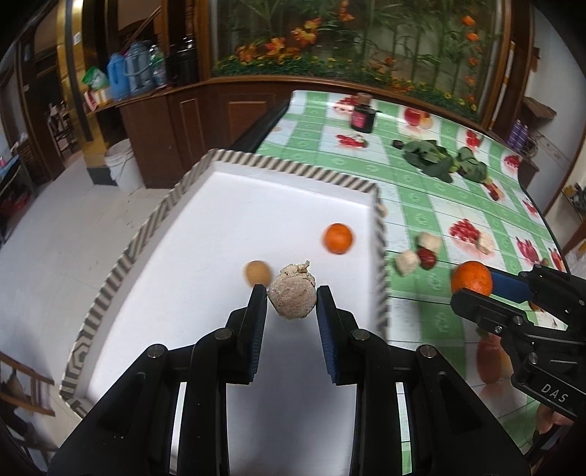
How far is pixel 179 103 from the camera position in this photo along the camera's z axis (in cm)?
104.5

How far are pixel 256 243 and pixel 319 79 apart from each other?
3.884ft

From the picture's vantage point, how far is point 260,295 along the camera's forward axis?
0.11 m

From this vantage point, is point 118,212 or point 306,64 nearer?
point 306,64

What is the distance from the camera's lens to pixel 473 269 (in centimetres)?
11.1

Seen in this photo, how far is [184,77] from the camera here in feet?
3.14

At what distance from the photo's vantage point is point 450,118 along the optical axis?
0.95 metres

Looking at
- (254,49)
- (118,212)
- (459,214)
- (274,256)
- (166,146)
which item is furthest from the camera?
(118,212)

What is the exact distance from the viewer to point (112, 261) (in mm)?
1064

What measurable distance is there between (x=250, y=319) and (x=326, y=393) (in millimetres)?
109

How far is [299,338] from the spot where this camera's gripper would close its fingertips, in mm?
62

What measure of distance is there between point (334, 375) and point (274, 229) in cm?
18.8

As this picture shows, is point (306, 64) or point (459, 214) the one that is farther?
point (306, 64)

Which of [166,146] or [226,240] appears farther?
[166,146]

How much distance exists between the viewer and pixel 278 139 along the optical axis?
407 millimetres

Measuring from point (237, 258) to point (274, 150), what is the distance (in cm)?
23.7

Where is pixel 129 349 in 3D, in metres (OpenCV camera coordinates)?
(-0.138, 0.095, 0.140)

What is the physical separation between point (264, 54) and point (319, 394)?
141.8cm

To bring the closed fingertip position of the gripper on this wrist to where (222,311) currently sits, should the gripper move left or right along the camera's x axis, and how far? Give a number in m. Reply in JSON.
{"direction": "left", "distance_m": 0.058}

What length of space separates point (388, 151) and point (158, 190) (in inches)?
63.89

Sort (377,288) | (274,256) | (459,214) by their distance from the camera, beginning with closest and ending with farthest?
(377,288) → (274,256) → (459,214)

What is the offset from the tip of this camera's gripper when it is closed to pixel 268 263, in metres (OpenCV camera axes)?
(-0.021, -0.011, 0.086)

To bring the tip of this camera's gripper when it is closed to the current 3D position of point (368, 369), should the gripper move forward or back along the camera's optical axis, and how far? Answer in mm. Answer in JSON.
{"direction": "back", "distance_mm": 68}

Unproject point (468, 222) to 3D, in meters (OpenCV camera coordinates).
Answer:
(0.294, -0.027, 0.287)

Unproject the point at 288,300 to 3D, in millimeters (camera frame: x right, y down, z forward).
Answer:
(-1, 32, 116)

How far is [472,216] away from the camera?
300 mm

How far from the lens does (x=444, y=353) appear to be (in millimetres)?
161
